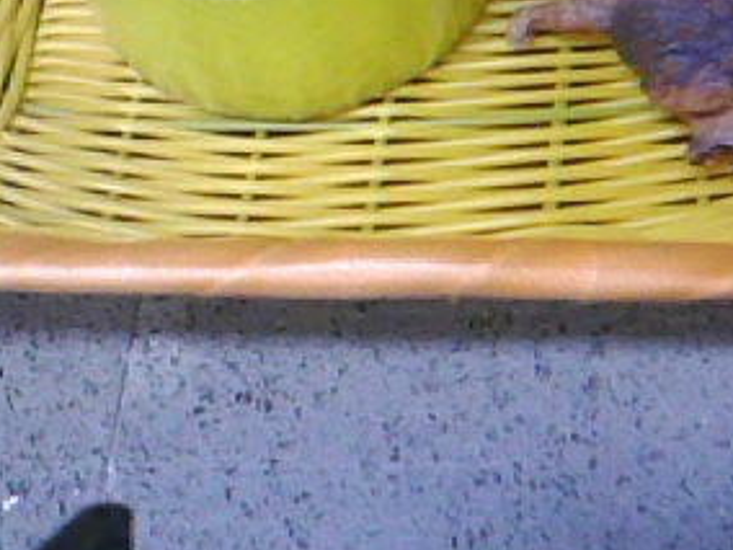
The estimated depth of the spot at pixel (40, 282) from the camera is 0.241 meters.
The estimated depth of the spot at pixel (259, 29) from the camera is 0.279 meters.
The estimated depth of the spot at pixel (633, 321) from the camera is 0.293 meters.
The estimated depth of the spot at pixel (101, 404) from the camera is 0.302 meters.
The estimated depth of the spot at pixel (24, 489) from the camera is 0.296 meters.
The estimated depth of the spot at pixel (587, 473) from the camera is 0.281 meters.
